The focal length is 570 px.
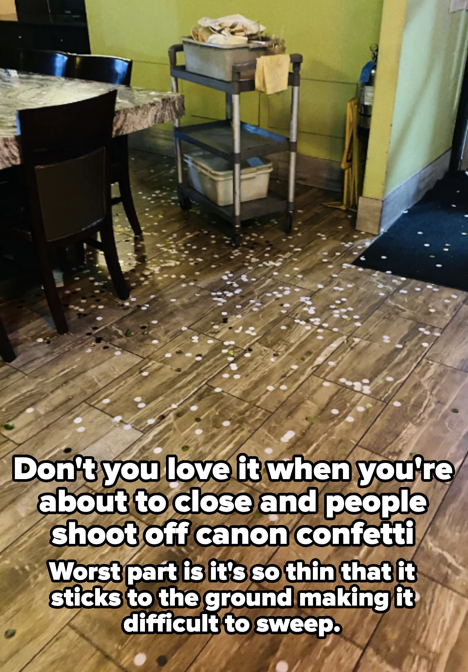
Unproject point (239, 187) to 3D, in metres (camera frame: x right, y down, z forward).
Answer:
(0.03, -0.72, 2.76)

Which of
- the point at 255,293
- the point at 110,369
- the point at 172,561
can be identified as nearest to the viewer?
the point at 172,561

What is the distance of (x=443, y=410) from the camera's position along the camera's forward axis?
1.84 metres

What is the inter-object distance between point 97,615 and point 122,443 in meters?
0.54

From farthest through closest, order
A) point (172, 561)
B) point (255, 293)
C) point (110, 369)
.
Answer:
point (255, 293)
point (110, 369)
point (172, 561)

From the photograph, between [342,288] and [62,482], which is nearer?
[62,482]

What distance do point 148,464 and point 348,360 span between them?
844mm

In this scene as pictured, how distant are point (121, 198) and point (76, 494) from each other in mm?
1716

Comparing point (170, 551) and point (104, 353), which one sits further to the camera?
point (104, 353)

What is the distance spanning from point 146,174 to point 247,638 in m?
3.28

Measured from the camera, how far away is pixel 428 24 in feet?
8.37

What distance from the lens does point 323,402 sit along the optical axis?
6.16ft

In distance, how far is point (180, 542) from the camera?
143 centimetres

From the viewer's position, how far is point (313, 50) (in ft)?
10.8

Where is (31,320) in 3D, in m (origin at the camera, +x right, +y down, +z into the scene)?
(-0.83, -0.06, 2.32)

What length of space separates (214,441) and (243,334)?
620mm

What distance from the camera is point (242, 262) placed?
281 cm

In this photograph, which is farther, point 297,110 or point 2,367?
point 297,110

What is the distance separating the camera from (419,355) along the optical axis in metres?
2.10

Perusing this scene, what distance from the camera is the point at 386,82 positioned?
266 cm

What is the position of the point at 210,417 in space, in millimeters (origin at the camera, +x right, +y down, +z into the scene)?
(-75, 263, 1821)

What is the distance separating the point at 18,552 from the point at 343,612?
0.80m

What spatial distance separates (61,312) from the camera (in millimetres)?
2215
